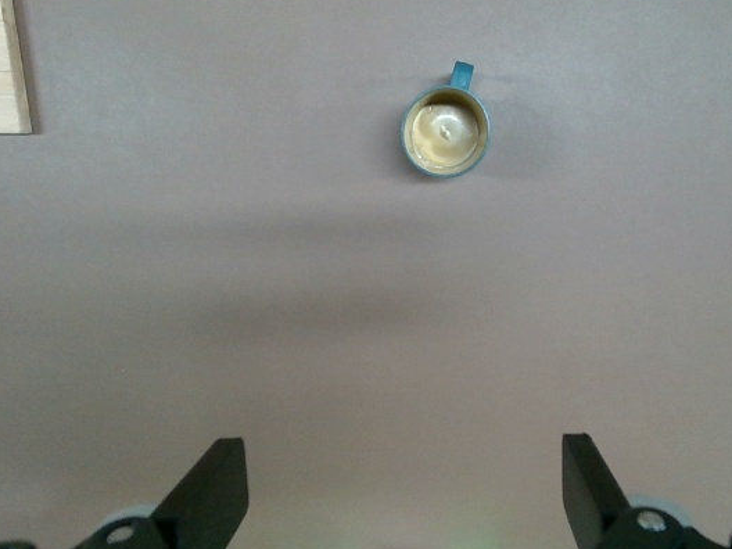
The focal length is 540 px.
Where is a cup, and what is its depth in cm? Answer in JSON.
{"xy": [444, 133], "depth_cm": 57.2}
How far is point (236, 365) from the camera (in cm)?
64.1
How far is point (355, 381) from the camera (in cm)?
64.5
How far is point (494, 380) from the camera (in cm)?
64.4
